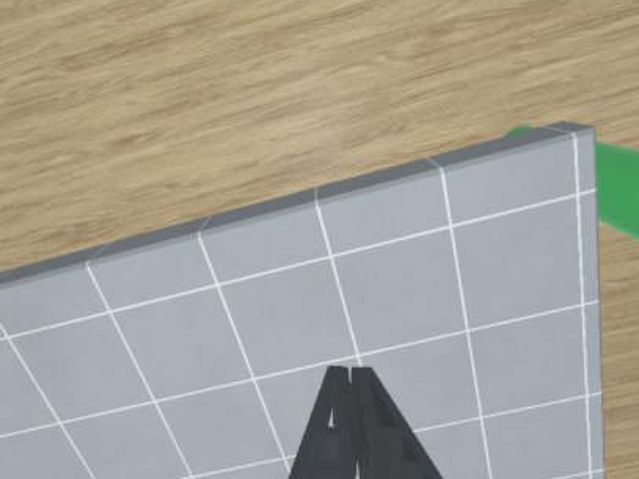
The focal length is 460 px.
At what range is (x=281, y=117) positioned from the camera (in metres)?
0.829

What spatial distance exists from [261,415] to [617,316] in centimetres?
98.3

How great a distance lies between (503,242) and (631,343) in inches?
39.57

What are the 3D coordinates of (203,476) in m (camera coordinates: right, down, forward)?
(-0.062, 0.125, 0.234)

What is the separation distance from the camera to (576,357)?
0.698ft

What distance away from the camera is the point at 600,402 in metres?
0.221

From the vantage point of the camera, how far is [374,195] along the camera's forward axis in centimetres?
18.8

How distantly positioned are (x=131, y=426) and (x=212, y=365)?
0.187 feet

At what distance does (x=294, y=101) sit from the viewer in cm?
82.2

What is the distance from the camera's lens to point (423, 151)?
85.0 centimetres

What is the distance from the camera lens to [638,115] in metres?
0.835

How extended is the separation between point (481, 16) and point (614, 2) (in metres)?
0.210

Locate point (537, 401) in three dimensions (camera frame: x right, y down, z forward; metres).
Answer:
(0.106, 0.079, 0.221)

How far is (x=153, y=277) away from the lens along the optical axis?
0.198 m

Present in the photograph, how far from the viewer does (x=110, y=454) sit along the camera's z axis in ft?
0.752

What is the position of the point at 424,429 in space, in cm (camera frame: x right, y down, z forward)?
(5.2, 9.5, 22.6)
